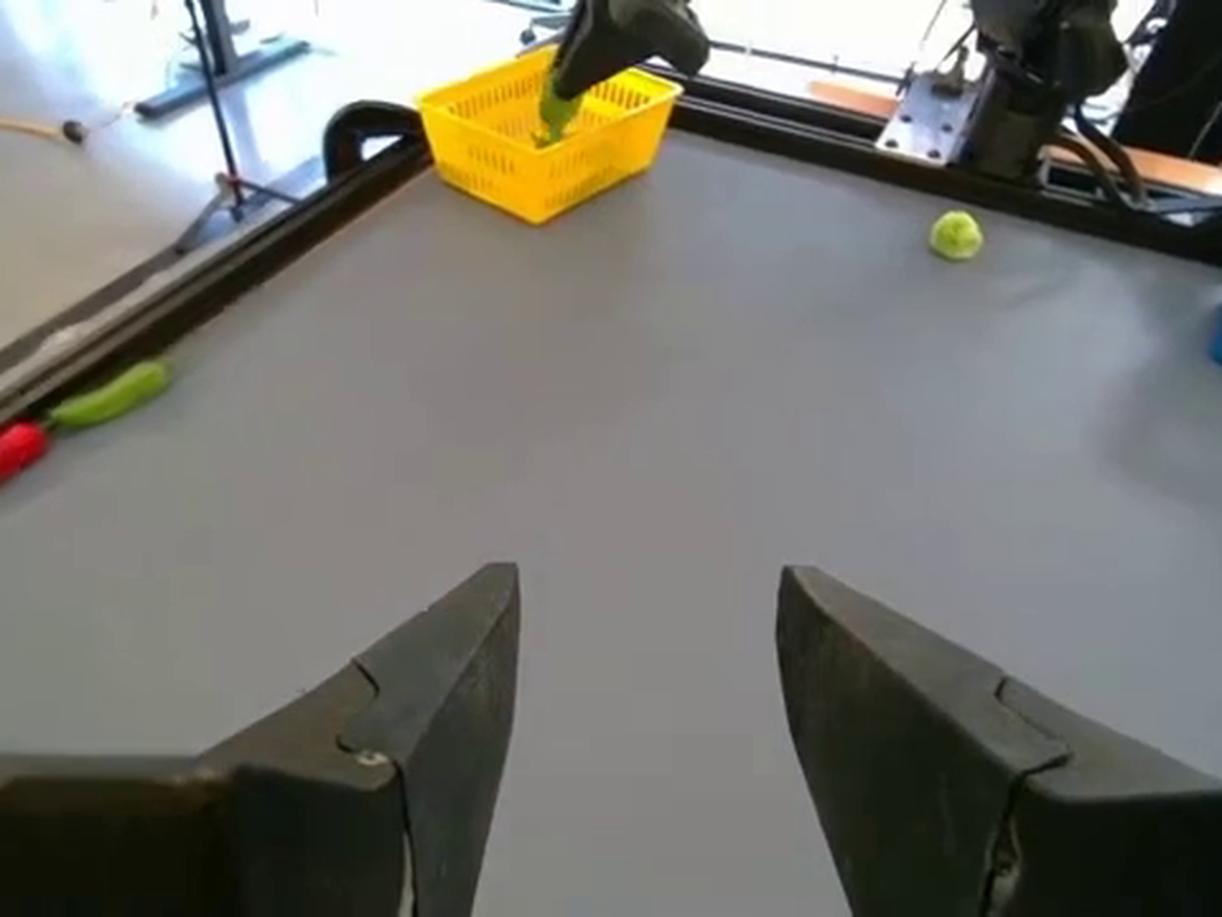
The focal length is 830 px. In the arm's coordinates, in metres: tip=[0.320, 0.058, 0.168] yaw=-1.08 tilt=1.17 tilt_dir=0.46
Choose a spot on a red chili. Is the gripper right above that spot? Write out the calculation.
Red chili: pixel (16, 449)
Where the gripper would land: below the image
Offset right in the image ≈ -0.233 m
Offset up in the image ≈ 0.194 m
Image right, in the arm's axes = (cos(yaw), sin(yaw)) = (cos(-1.08), sin(-1.08)) = (0.471, -0.882)
Image up, in the arm's axes = (-sin(yaw), cos(yaw)) = (0.882, 0.471)
Move = offset right · image right + offset up · image up = -0.233 · (0.471, -0.882) + 0.194 · (0.882, 0.471) = (0.061, 0.297) m
Target = tip + move = (0.320, 0.058) + (0.061, 0.297) = (0.381, 0.355) m
Distance to move = √(0.061² + 0.297²) = 0.303 m
Lined up (within 0.02 m)? 0.303 ≥ 0.02, so no
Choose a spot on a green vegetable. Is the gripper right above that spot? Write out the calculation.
Green vegetable: pixel (138, 383)
Where the gripper would land: below the image
Offset right in the image ≈ -0.198 m
Offset up in the image ≈ 0.241 m
Image right, in the arm's axes = (cos(yaw), sin(yaw)) = (cos(-1.08), sin(-1.08)) = (0.471, -0.882)
Image up, in the arm's axes = (-sin(yaw), cos(yaw)) = (0.882, 0.471)
Move = offset right · image right + offset up · image up = -0.198 · (0.471, -0.882) + 0.241 · (0.882, 0.471) = (0.119, 0.288) m
Target = tip + move = (0.320, 0.058) + (0.119, 0.288) = (0.439, 0.346) m
Distance to move = √(0.119² + 0.288²) = 0.312 m
Lined up (within 0.02 m)? 0.312 ≥ 0.02, so no
